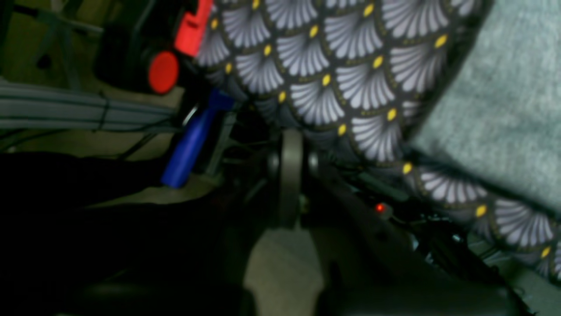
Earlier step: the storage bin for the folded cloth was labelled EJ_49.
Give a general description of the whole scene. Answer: Dark fabric printed with pale fans and yellow dots stretches across the view, with a plain grey cloth at the right. Black and red equipment and a bright blue part are at the upper left. Dark, blurry gripper parts fill much of the lower area.
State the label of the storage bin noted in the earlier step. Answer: EJ_49
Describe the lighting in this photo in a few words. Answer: Dim, with deep shadows
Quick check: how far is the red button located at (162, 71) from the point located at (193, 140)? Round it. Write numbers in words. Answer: Nine centimetres.
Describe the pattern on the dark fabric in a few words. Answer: White fan shapes with yellow dots
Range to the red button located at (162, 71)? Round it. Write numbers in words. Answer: Thirteen centimetres.
